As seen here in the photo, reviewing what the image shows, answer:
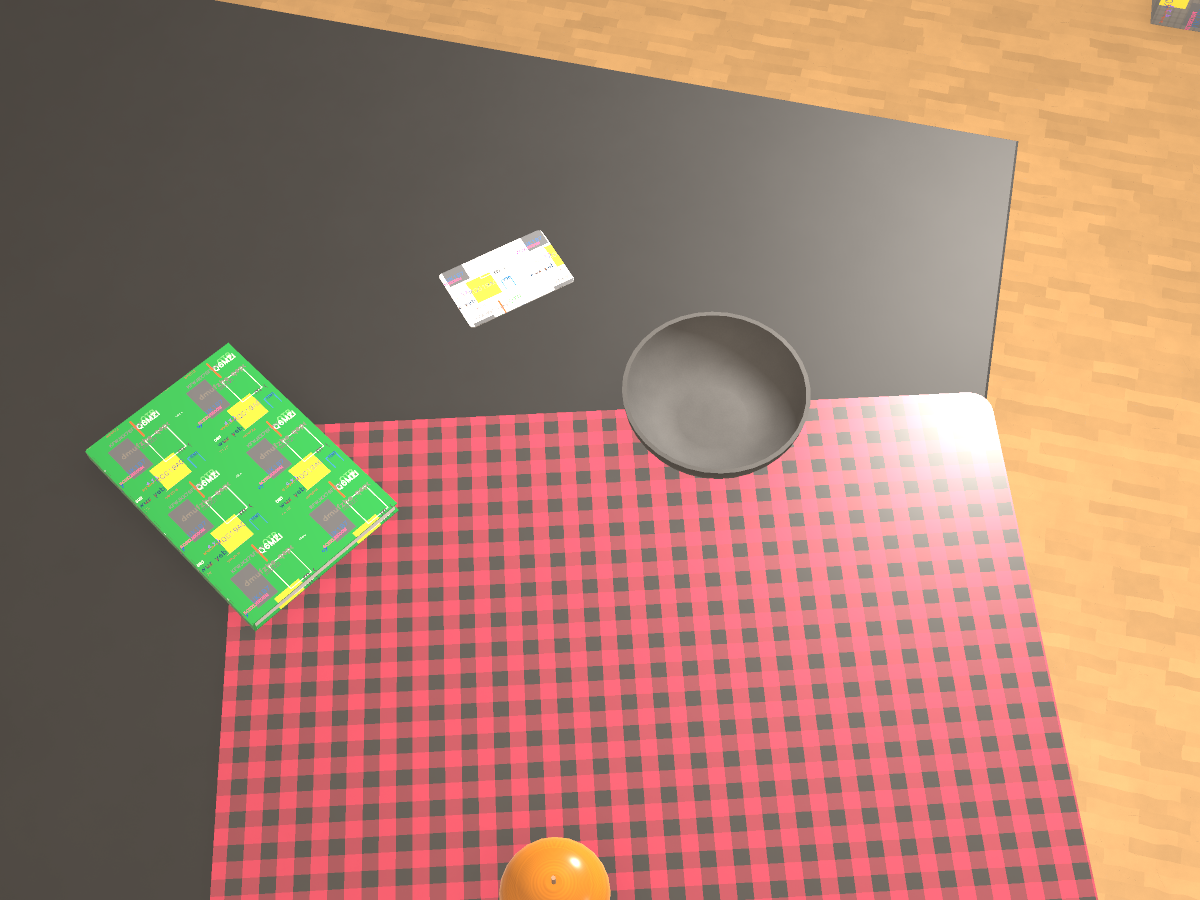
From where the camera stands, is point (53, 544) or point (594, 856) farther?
point (53, 544)

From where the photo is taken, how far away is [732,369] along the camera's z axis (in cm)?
106.5

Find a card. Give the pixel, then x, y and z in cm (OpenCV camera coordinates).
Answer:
[506,278], at (-6.9, -12.6, 111.4)

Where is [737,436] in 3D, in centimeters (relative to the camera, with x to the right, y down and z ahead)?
(9.5, -0.9, 104.3)

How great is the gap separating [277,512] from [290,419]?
71 mm

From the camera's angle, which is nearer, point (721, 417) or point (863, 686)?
point (863, 686)

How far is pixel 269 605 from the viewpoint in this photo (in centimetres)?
97.3

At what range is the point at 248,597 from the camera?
38.43 inches

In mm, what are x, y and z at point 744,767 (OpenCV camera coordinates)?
(89, 196, 934)

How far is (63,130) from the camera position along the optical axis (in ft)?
3.876

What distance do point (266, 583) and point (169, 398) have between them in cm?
16.2

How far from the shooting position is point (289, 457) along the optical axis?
3.366 ft

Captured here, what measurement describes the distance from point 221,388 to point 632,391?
0.938ft

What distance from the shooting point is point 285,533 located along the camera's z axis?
0.998m

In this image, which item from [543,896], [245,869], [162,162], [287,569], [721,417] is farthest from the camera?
[162,162]

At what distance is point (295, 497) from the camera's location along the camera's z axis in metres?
1.011

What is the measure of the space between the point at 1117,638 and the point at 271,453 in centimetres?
122.7

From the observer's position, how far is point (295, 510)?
100.7cm
